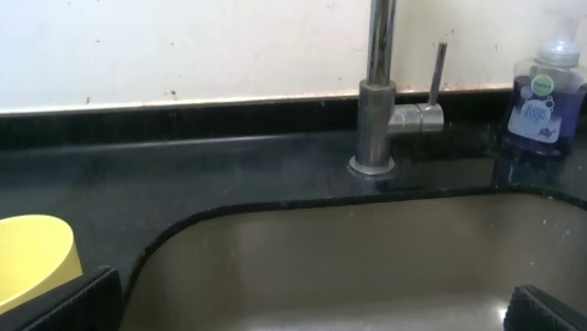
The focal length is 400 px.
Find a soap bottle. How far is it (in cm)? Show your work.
Position in the image: (553, 81)
Endpoints: (532, 151), (570, 15)
Apparent size = sqrt((570 - 532)^2 + (151 - 15)^2) = 141 px
Physical size ≈ 15.8 cm
Distance from the camera = focal length * physical size / apparent size = 400 * 15.8 / 141 = 44.8 cm
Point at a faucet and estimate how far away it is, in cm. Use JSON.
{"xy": [386, 119], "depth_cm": 41.2}
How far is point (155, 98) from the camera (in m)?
0.482
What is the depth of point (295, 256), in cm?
42.0
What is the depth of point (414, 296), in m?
0.461
